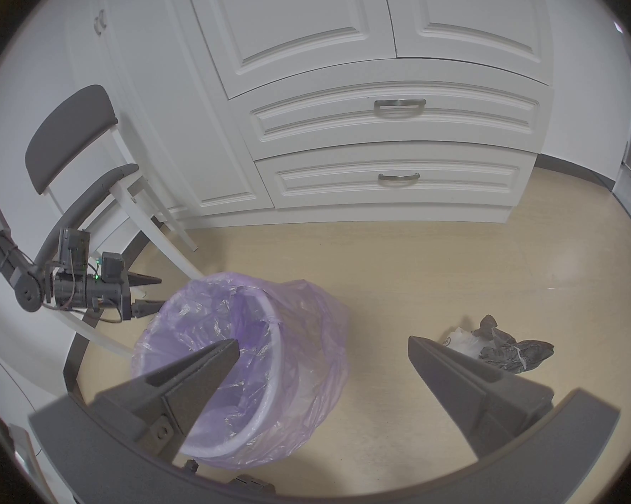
farther from lens, pixel [431, 185] or pixel [157, 239]: Pixel [431, 185]
sensor-to-pixel [248, 200] distance: 62 centimetres
pixel [342, 167] / pixel [248, 200] distance: 35 centimetres
sensor-to-pixel [243, 116] distance: 39 centimetres
larger camera distance pixel [342, 167] or pixel [276, 223]: Pixel [276, 223]
3D distance between pixel [392, 249] and pixel [157, 239]: 59 centimetres
pixel [392, 249] distance from viewpoint: 50 centimetres
